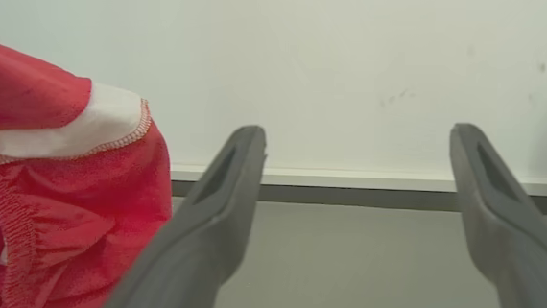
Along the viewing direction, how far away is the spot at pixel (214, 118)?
The photo places the spot at pixel (214, 118) at a depth of 779 mm.
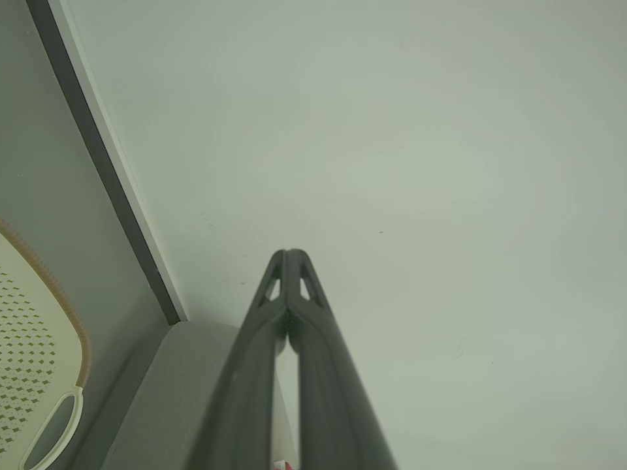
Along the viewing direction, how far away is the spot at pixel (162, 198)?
The photo places the spot at pixel (162, 198) at a depth of 667 mm.
